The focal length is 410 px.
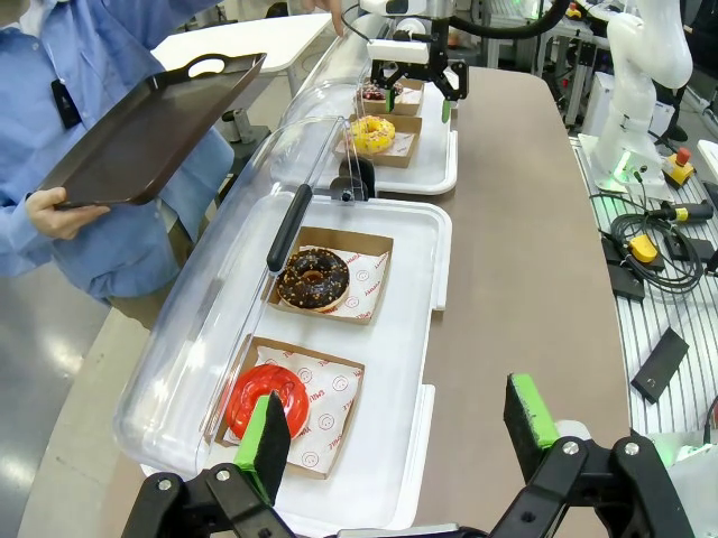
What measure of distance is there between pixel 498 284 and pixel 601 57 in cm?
296.3

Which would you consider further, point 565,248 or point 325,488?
point 565,248

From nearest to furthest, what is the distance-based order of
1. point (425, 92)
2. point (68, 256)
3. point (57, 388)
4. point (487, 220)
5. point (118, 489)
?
point (118, 489) < point (68, 256) < point (487, 220) < point (425, 92) < point (57, 388)

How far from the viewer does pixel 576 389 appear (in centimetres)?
43.9

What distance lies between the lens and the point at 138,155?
404mm

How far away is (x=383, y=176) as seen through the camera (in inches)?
26.77

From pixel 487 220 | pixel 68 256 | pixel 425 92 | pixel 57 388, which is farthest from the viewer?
pixel 57 388

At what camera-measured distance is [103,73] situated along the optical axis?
0.47 meters

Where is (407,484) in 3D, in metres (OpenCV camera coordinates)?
(0.056, 0.205, 0.366)

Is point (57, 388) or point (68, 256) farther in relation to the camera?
point (57, 388)

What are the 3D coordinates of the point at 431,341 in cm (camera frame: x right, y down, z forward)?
(9.8, 7.8, 48.7)

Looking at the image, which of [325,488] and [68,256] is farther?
[68,256]

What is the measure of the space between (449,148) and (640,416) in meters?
0.59

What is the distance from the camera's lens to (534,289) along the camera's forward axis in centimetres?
54.5

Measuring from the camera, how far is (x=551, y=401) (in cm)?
43.1

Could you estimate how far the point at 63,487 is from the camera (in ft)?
3.68

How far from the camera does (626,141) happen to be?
2.668ft

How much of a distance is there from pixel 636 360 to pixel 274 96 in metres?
2.74

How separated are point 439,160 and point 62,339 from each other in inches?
69.19

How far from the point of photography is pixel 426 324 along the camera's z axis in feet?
1.60

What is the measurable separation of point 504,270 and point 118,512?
1.952 ft

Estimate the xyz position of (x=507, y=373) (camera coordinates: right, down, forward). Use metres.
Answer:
(0.189, 0.116, 0.458)

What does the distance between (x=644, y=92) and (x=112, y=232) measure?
111.0 cm
